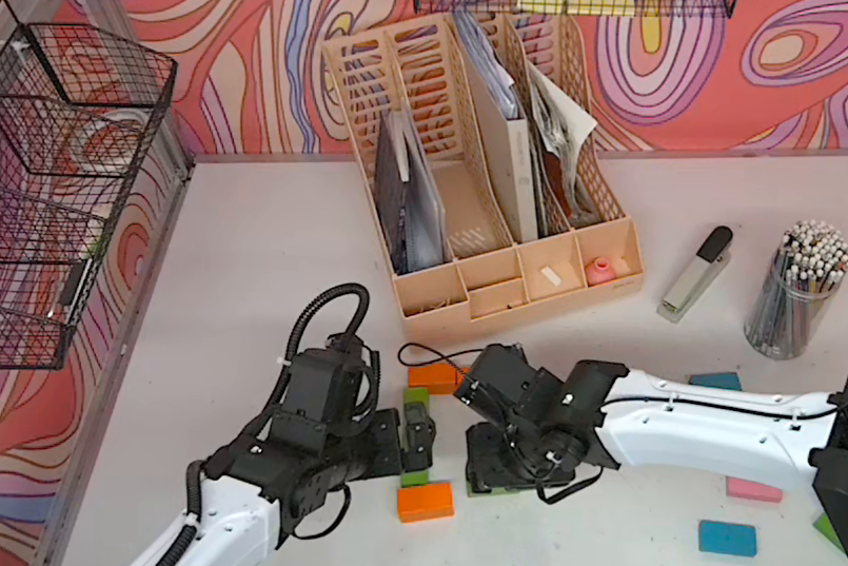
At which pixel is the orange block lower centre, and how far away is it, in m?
(429, 503), 0.878 m
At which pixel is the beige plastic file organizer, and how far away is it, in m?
(495, 192), 1.058 m
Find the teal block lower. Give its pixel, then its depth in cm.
(737, 541), 85.1 cm
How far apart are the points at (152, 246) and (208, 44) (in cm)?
31.8
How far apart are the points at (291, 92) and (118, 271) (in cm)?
35.5
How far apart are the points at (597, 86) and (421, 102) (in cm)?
27.7
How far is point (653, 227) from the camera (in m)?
1.155
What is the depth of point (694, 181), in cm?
121.3
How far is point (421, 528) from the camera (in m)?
0.869
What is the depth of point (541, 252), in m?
1.011
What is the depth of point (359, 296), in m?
0.716
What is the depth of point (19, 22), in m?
0.823
